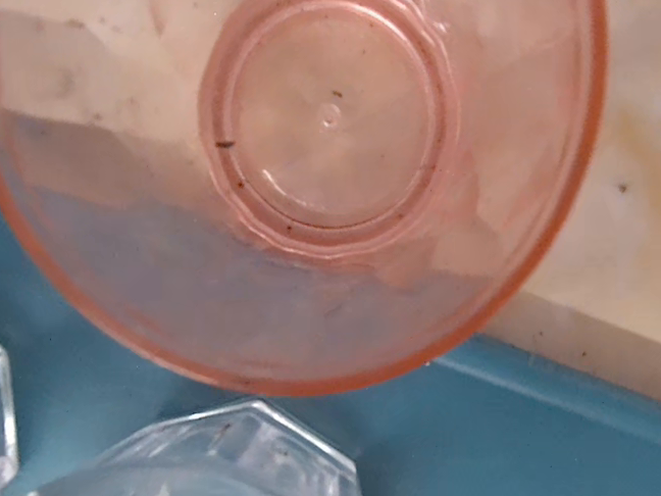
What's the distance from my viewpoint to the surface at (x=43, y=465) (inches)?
6.5
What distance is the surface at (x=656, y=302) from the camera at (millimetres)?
158
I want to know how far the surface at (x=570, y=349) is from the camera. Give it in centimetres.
15.9
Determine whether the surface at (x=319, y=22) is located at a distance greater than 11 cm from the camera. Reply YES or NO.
YES
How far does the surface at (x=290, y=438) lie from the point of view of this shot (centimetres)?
16.0
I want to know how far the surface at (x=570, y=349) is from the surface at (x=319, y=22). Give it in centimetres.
9.1
